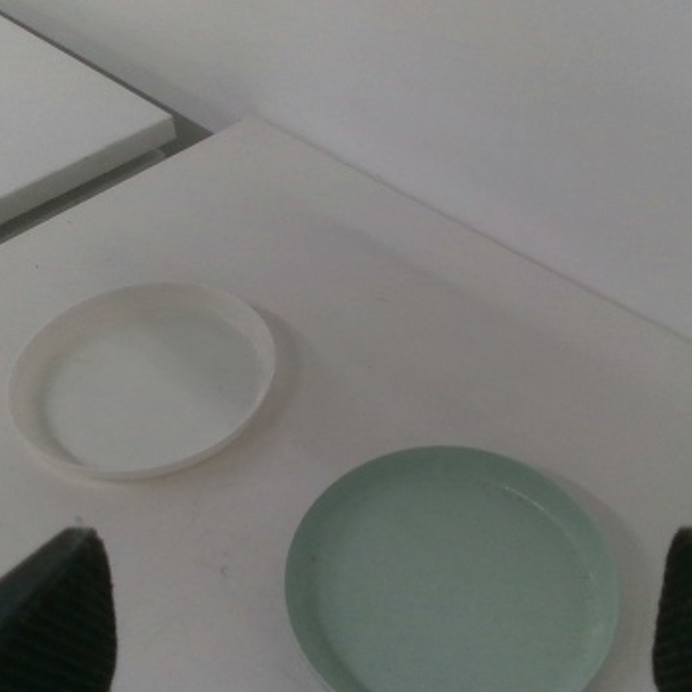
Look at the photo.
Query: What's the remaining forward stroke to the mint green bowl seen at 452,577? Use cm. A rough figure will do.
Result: Roughly 35cm
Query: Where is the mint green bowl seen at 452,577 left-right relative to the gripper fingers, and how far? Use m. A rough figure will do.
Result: Right: 0.06m
